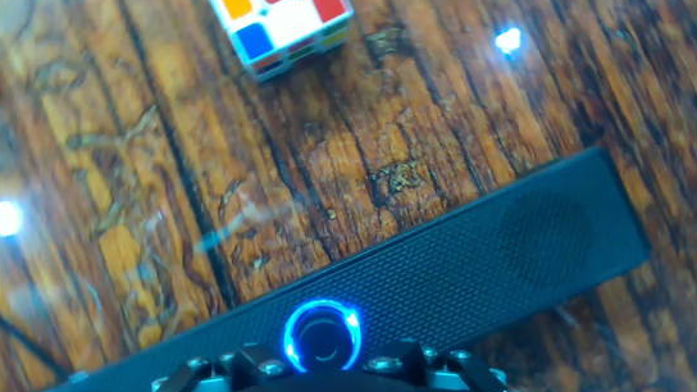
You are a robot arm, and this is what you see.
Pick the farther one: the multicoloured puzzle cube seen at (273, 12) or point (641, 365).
Point (641, 365).
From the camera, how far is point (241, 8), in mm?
Roughly 265 mm.
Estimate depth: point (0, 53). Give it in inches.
Roughly 12.5 in.
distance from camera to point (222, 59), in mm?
Roughly 321 mm.
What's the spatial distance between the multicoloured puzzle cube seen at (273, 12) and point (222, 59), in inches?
Roughly 2.6 in.
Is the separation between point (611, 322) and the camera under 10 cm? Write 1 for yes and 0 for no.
0
